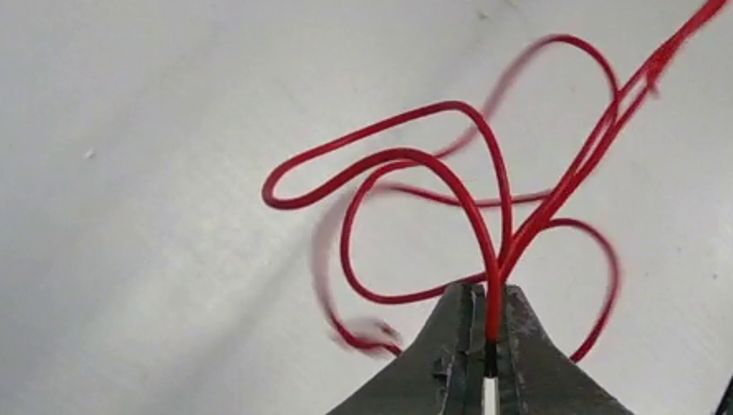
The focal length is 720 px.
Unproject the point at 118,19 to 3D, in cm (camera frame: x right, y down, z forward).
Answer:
(-9.0, -7.0, 28.8)

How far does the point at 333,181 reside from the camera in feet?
1.000

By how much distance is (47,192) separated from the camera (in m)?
0.271

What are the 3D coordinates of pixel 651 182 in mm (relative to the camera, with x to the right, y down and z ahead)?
(150, -13, 361)

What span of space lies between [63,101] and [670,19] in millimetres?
305

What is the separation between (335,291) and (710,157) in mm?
229

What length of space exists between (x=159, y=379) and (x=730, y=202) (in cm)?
30.4

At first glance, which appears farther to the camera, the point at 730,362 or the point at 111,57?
the point at 730,362

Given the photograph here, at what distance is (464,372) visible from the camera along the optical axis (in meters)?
0.094

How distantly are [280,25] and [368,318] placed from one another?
12.6 centimetres

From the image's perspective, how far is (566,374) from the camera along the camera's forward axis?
0.300 ft

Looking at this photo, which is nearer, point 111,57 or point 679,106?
point 111,57

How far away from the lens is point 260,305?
0.287 metres

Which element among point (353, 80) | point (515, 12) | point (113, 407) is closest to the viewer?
point (113, 407)

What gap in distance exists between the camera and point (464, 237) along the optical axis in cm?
31.9

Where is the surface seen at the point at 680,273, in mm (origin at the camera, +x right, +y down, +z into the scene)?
(166, 35, 359)

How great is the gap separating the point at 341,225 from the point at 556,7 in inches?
6.41

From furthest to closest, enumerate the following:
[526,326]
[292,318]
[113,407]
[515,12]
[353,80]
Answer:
1. [515,12]
2. [353,80]
3. [292,318]
4. [113,407]
5. [526,326]

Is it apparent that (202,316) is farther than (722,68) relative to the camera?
No

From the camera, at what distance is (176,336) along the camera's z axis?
276mm

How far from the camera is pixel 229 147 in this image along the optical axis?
0.294 meters

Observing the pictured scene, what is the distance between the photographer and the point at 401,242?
1.016 feet

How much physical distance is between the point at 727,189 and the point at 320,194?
9.24 inches
